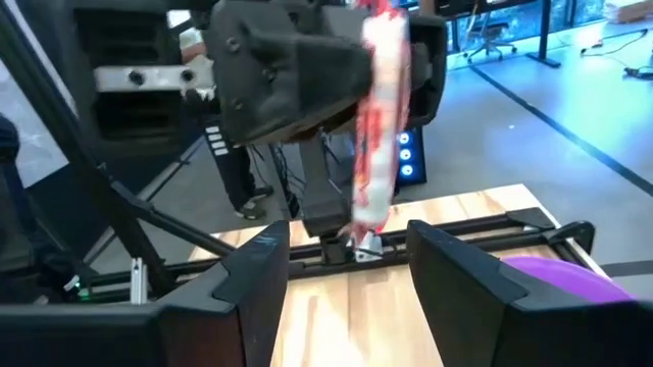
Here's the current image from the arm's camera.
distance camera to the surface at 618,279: 53.8 inches
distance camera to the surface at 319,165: 21.1 inches
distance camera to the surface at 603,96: 113.7 inches
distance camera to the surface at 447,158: 101.1 inches
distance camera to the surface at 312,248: 27.1 inches
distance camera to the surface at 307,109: 4.7 inches
